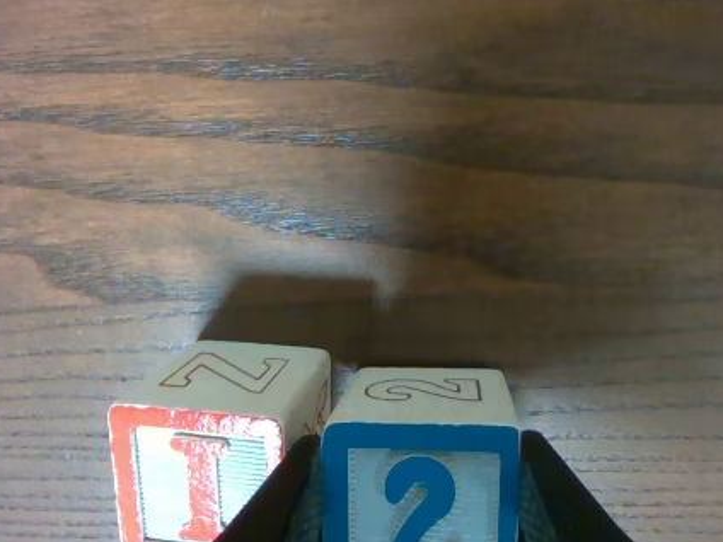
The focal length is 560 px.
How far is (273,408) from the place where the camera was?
0.090 m

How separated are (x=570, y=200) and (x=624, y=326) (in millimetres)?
27

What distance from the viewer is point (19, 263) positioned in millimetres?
126

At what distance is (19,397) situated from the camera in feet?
0.441

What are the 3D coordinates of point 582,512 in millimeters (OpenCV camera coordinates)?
(26, 29, 63)

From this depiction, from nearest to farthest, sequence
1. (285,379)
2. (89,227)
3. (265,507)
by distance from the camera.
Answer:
(265,507) < (285,379) < (89,227)

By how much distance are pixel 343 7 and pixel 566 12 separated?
0.040 meters

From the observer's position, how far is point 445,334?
11.1cm

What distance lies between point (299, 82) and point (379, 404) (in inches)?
2.41

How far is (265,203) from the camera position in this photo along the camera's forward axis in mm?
112

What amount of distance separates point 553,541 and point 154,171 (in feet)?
0.321

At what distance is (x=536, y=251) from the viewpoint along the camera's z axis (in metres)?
0.104

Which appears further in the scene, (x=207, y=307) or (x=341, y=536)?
(x=207, y=307)

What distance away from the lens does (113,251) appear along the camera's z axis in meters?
0.121

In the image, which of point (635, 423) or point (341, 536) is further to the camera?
point (635, 423)

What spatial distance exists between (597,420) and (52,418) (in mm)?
122

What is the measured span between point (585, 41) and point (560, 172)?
23 mm

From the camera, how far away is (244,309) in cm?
11.8

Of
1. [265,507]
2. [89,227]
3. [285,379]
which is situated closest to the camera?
[265,507]

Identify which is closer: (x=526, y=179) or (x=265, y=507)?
(x=265, y=507)

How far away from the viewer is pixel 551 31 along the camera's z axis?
95mm

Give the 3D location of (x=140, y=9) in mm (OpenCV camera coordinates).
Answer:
(-42, -50, 109)

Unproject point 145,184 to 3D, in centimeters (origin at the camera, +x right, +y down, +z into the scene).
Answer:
(-4.3, -1.7, 11.7)
